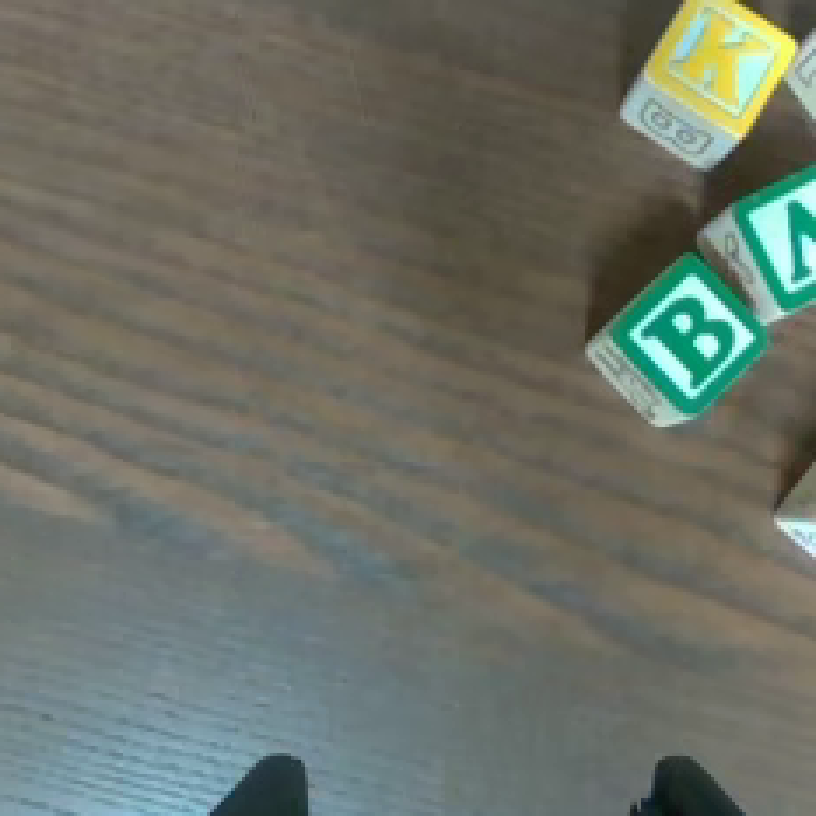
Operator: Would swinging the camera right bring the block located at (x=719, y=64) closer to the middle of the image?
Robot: Yes
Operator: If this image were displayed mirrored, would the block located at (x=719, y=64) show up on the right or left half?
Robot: Left
